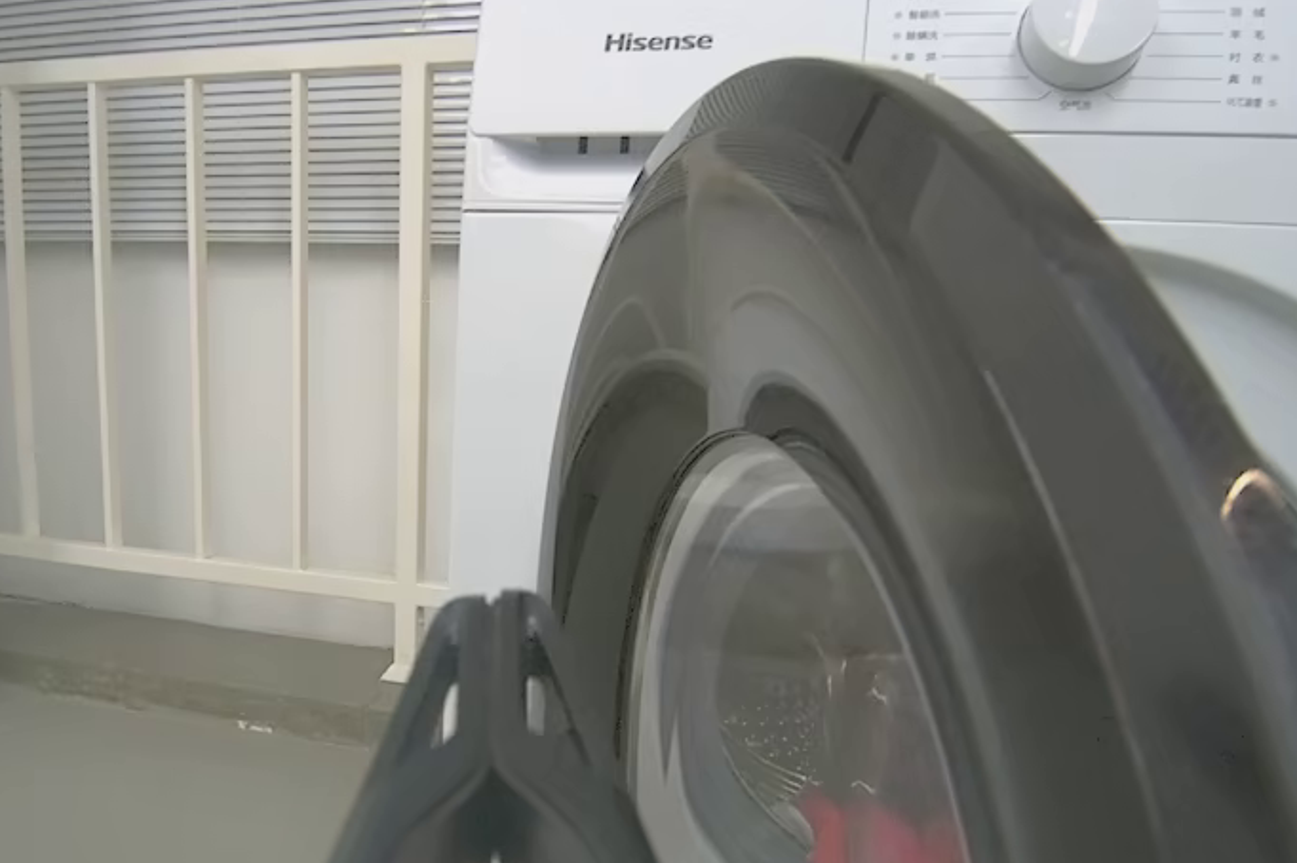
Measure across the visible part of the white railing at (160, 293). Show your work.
Physical span ≈ 68.0 cm
Edge pixels: (146, 53), (178, 576)
Span in pixels = √((178 − 146)² + (576 − 53)²) = 524 px
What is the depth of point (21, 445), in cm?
133.9
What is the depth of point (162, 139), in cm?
118.4
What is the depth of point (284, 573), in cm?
125.2
